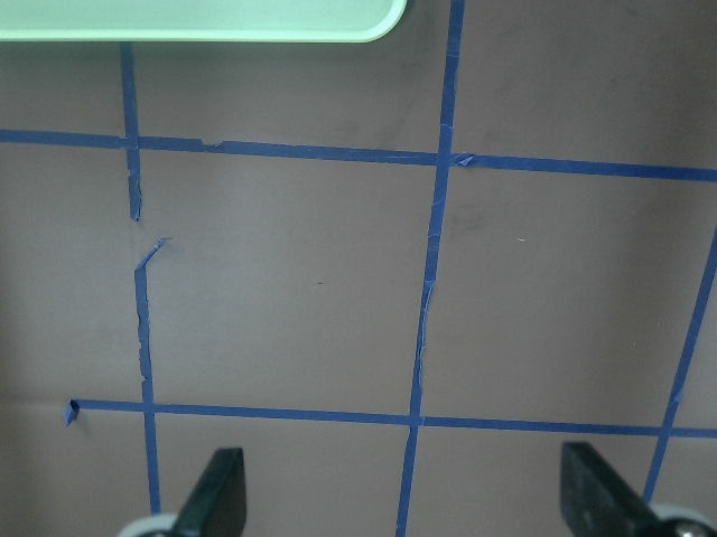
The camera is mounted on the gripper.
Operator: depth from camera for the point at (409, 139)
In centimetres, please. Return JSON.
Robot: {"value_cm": 40.3}
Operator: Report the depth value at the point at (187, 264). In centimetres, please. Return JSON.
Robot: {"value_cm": 43.1}
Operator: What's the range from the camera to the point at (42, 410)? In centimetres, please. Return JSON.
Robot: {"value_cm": 47.1}
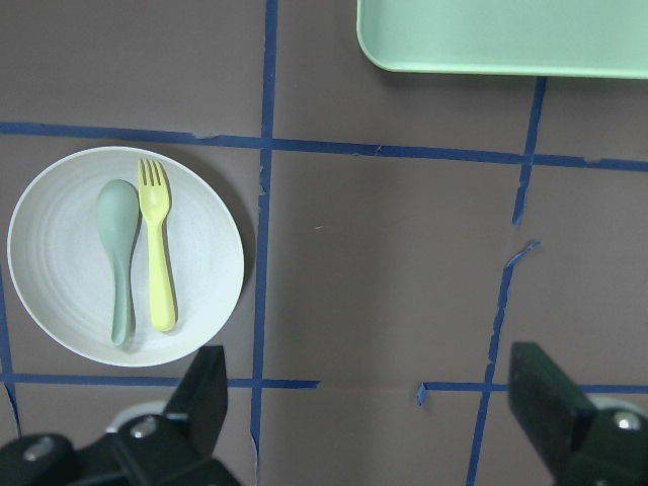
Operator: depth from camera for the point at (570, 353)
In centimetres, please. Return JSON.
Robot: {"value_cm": 48.9}
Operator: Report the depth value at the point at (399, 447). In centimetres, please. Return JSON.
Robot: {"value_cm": 50.3}
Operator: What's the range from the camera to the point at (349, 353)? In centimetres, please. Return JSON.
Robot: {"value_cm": 47.1}
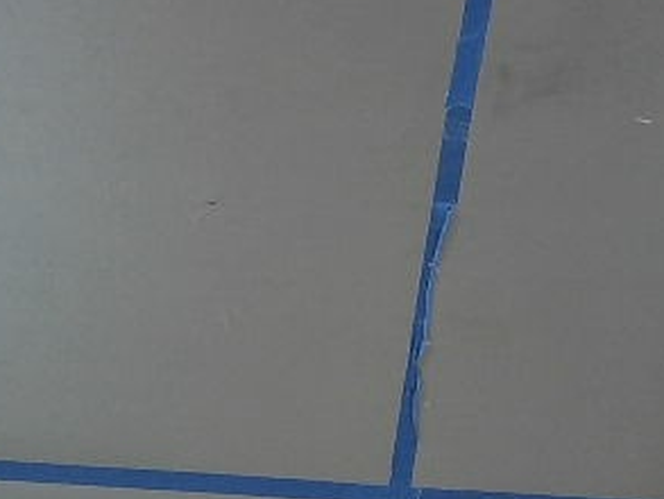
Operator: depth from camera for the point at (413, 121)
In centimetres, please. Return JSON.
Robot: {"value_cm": 40.5}
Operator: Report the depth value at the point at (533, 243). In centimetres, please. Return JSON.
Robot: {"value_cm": 42.9}
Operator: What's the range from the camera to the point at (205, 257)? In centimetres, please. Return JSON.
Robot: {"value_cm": 41.9}
